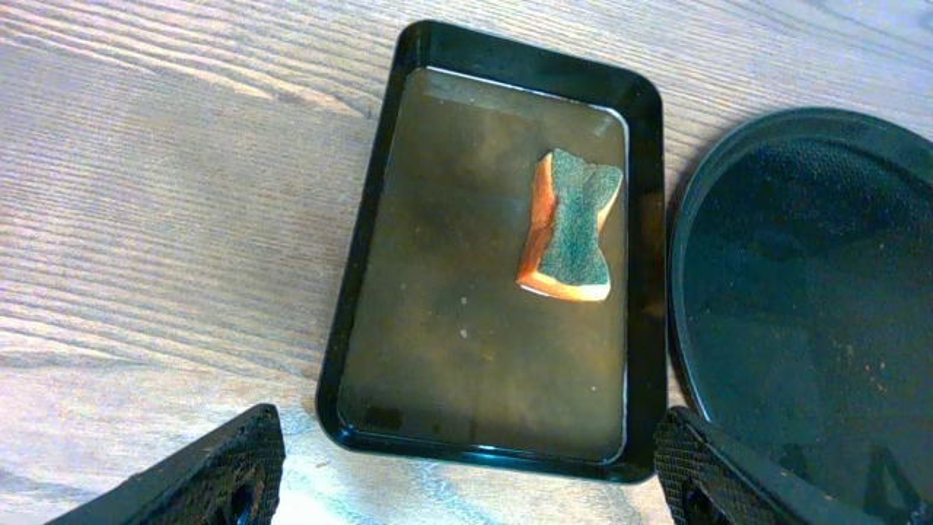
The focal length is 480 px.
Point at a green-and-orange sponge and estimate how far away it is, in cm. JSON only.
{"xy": [573, 226], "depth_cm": 29.9}
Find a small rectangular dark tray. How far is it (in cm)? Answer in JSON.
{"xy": [496, 263], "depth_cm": 30.9}
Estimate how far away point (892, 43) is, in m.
0.47
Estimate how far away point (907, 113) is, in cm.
44.1
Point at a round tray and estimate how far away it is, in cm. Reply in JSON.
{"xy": [817, 292], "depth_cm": 35.1}
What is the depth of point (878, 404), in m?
0.33
